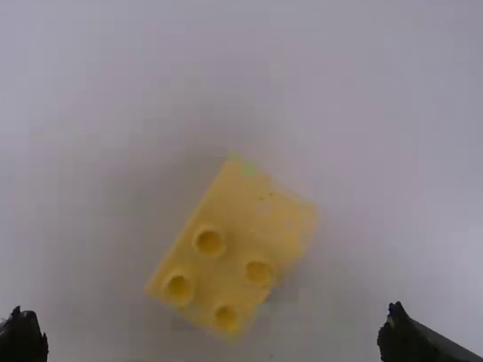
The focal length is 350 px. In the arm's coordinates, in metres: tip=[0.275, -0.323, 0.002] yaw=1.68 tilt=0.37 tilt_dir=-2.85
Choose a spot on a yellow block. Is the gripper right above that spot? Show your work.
Yellow block: pixel (222, 257)
Going straight down, the gripper lands at: (210, 320)
Offset right in the image: about 0.003 m
Offset up in the image: about 0.019 m
Image right, in the arm's axes = (cos(yaw), sin(yaw)) = (cos(1.68), sin(1.68)) = (-0.109, 0.994)
Image up, in the arm's axes = (-sin(yaw), cos(yaw)) = (-0.994, -0.109)
Move = offset right * image right + offset up * image up = 0.003 * (-0.109, 0.994) + 0.019 * (-0.994, -0.109) = (-0.019, 0.001) m
New position = tip + move = (0.275, -0.323) + (-0.019, 0.001) = (0.256, -0.322) m
Distance to move = sqrt((-0.019)^2 + 0.001^2) = 0.019 m
Lined up (within 0.02 m)? 0.019 < 0.02, so yes
